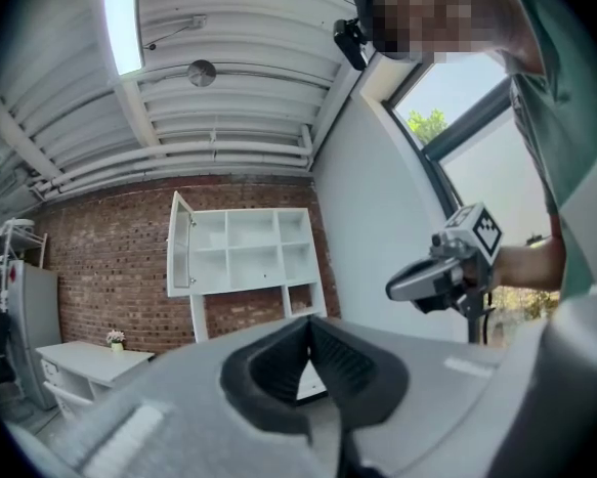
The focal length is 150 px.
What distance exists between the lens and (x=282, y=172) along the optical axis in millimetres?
1829

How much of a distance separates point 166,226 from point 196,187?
526 mm

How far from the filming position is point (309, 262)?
4.512 ft

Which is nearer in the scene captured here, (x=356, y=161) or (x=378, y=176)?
(x=378, y=176)

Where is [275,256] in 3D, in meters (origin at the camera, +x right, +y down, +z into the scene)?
(-0.210, 0.162, 1.424)

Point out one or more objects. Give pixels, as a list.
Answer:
- brick wall (102, 259)

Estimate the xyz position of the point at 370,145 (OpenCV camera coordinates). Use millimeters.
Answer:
(547, -721, 1024)

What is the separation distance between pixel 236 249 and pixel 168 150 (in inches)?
45.06

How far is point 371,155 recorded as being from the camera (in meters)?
1.035

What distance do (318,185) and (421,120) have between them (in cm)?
126.7

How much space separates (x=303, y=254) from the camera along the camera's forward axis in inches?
59.60

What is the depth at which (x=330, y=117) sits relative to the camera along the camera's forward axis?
1.252 m

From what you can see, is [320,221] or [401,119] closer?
[401,119]

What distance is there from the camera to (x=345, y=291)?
1.473m

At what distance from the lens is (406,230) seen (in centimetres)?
84.3

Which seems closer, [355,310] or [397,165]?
[397,165]

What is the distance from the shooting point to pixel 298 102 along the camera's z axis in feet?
4.255

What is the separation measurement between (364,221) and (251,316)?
4.268ft
